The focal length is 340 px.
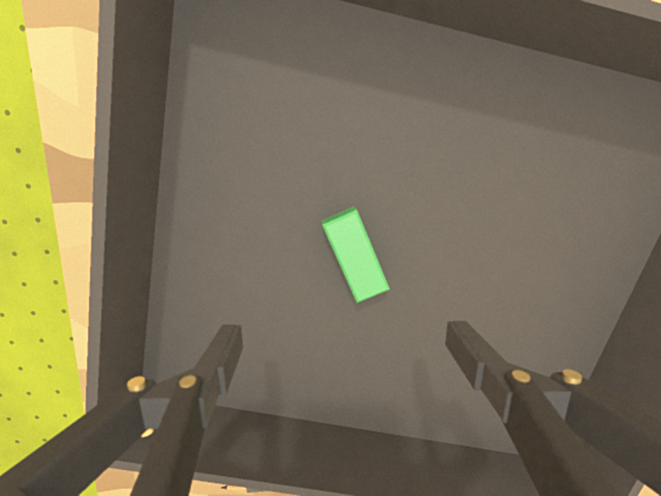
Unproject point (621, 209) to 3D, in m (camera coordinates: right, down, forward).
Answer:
(0.170, -0.023, 0.204)

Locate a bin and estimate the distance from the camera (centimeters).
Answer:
[463, 198], 19.7 centimeters

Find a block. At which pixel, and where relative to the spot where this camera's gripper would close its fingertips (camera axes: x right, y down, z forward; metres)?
(355,254), offset (0.008, -0.032, 0.049)

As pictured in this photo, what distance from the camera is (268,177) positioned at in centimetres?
18.8

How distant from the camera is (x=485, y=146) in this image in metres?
0.190

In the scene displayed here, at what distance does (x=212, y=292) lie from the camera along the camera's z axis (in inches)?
8.06

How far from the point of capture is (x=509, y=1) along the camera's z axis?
0.139 m

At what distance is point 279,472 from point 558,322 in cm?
19.6

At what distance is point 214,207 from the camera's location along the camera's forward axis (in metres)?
0.191

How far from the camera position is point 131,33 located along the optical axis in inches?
5.25

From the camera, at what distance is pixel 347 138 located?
185 millimetres

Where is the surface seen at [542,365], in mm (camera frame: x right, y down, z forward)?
(141, 78, 231)

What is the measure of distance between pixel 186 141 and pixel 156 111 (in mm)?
20

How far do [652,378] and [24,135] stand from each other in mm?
377

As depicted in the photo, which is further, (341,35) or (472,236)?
(472,236)

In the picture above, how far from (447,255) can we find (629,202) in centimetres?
10.9

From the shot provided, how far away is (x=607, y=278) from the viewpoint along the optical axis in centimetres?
21.6

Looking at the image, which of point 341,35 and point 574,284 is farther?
point 574,284
